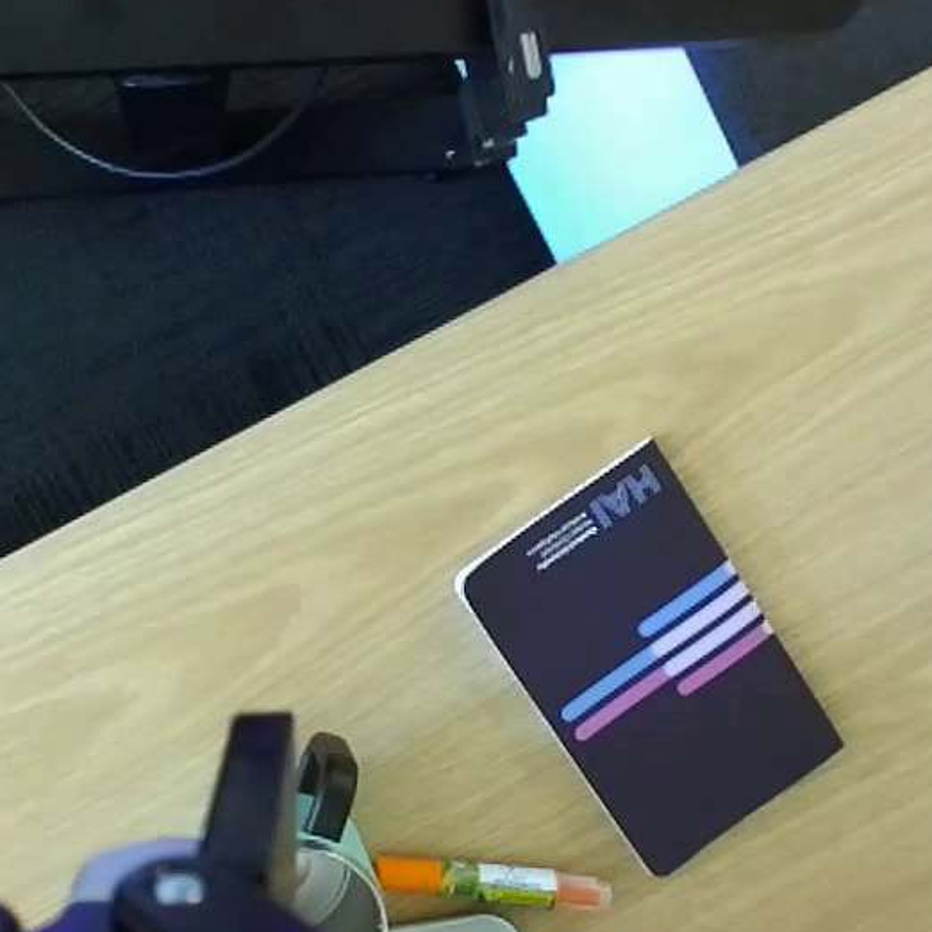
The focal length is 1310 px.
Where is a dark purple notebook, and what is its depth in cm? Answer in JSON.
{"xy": [616, 609], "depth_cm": 70.1}
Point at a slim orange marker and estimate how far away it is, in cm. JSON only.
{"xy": [513, 886], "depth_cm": 71.0}
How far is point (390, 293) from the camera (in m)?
1.423
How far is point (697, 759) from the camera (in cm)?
72.2
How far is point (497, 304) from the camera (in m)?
0.677
